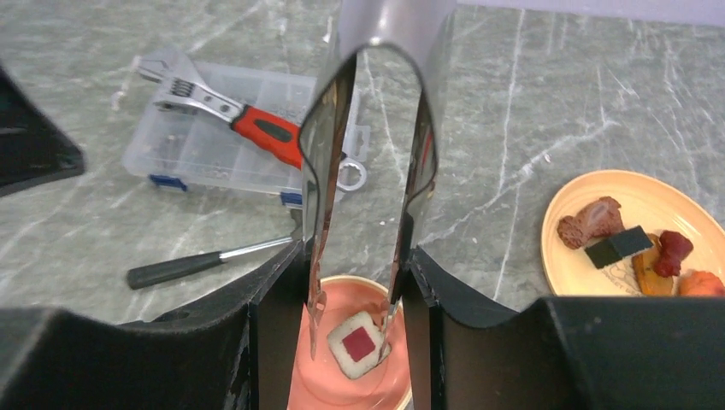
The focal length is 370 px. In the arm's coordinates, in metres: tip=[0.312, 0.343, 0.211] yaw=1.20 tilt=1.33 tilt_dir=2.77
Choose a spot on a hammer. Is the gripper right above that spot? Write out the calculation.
Hammer: pixel (150, 275)
Where the gripper would land: (356, 319)
Offset right in the picture ≈ -0.180 m
Offset up in the picture ≈ 0.035 m
Picture right, in the arm's axes = (cos(yaw), sin(yaw)) = (cos(1.20), sin(1.20)) = (0.362, 0.932)
Picture up, in the arm's axes = (-sin(yaw), cos(yaw)) = (-0.932, 0.362)
Move = offset right × picture right + offset up × picture up = -0.180 × (0.362, 0.932) + 0.035 × (-0.932, 0.362) = (-0.098, -0.155) m
New position = tip + move = (0.312, 0.343) + (-0.098, -0.155) = (0.214, 0.188) m
Length of the move = √((-0.098)² + (-0.155)²) = 0.183 m
Lined up (within 0.02 m)? 0.183 ≥ 0.02, so no
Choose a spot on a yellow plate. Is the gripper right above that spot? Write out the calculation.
Yellow plate: pixel (657, 208)
Where the gripper would land: (356, 319)
Offset right in the picture ≈ 0.317 m
Offset up in the picture ≈ 0.121 m
Picture right, in the arm's axes = (cos(yaw), sin(yaw)) = (cos(1.20), sin(1.20)) = (0.362, 0.932)
Picture up, in the arm's axes = (-sin(yaw), cos(yaw)) = (-0.932, 0.362)
Move = offset right × picture right + offset up × picture up = 0.317 × (0.362, 0.932) + 0.121 × (-0.932, 0.362) = (0.002, 0.339) m
New position = tip + move = (0.312, 0.343) + (0.002, 0.339) = (0.314, 0.682) m
Length of the move = √(0.002² + 0.339²) = 0.339 m
Lined up (within 0.02 m)? 0.339 ≥ 0.02, so no
